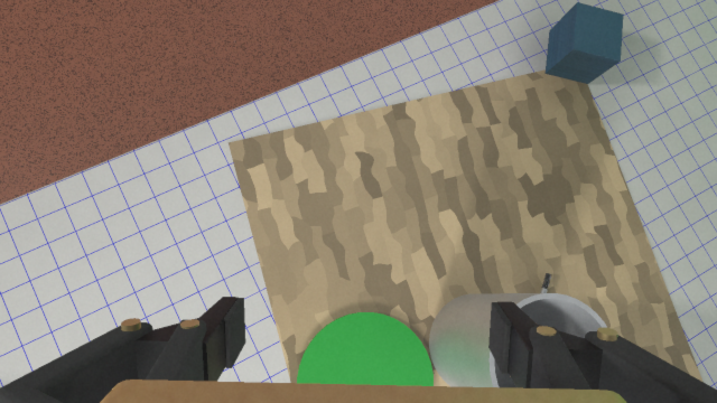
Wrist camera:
is pixel (662, 9) closer than 70 cm to the camera
Answer in JSON.
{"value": true}
what's the real distance the block near (585, 44) to pixel (517, 78)
I need it in cm. Round it. Answer in JSON.
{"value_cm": 6}
Give the range difference of pixel (259, 24) relative to the coaster near (365, 354). I need it in cm. Round it. Answer in JSON.
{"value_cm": 92}
Q: distance between the coaster near (365, 354) and pixel (686, 349) (cm)? Round it. Answer in JSON.
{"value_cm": 27}
I'd like the distance from the camera to the bolt near (546, 283). I need it in cm. Round it. Answer in JSON.
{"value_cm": 38}
Depth of the block near (585, 44) from the viewer (cm)? Round it. Answer in JSON.
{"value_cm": 38}
